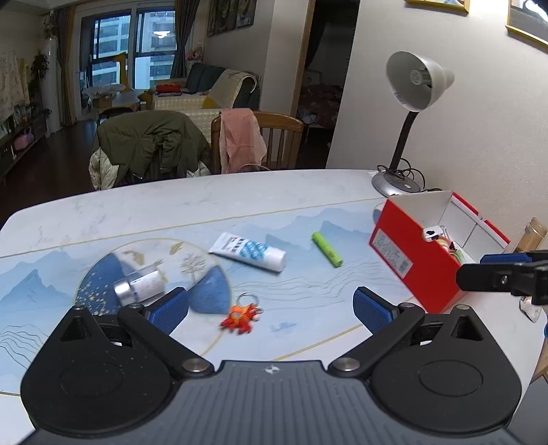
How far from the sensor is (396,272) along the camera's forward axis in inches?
17.20

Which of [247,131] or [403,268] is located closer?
[403,268]

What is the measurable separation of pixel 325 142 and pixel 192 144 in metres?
2.74

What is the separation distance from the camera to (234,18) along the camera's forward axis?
7.241 feet

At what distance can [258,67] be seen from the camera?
1.92 m

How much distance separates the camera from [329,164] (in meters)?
1.36

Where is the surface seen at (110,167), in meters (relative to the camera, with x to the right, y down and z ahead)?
(-0.775, -0.292, 1.037)

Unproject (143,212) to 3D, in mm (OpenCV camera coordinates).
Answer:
(-266, -33, 489)

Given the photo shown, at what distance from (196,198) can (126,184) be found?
86.3cm

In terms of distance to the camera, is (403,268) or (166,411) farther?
(403,268)

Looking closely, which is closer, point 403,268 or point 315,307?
point 315,307

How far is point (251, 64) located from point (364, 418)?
2521mm

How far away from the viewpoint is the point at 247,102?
6.533ft

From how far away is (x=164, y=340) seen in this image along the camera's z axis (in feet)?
0.23

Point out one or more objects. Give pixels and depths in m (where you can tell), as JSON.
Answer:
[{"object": "silver cap", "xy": [124, 292], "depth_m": 0.295}, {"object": "orange figure keyring", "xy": [241, 318]}]

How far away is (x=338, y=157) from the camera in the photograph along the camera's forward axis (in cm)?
129.0

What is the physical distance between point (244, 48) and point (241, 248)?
2.52 metres

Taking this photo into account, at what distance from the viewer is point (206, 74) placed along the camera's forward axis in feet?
9.49
